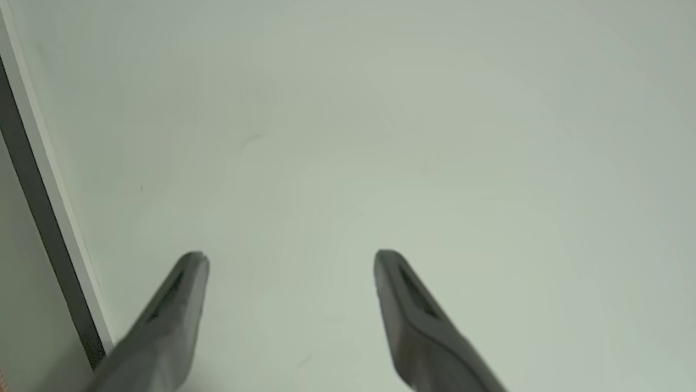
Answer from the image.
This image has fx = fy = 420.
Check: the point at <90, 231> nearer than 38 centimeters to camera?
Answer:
No.
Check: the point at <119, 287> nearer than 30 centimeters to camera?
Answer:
No.
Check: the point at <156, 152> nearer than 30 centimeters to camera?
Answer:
No.
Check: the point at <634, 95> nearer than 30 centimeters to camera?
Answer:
No.
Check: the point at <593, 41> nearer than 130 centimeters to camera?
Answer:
Yes.
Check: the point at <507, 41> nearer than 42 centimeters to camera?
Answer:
No.
